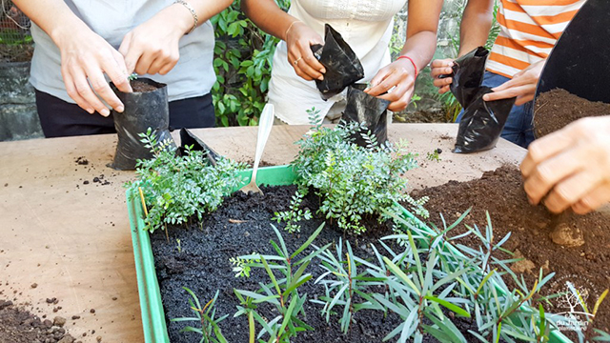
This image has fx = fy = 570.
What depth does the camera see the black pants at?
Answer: 1.225 metres
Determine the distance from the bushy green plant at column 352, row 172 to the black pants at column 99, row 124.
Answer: 0.656 metres
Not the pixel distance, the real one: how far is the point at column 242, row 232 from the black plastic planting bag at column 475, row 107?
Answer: 0.617 metres
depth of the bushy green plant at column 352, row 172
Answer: 0.823 metres
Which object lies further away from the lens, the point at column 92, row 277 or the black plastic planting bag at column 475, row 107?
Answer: the black plastic planting bag at column 475, row 107
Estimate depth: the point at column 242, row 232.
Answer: 0.824 metres
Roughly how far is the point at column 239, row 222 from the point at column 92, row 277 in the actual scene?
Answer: 0.216 metres
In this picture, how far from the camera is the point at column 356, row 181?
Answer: 0.827 metres
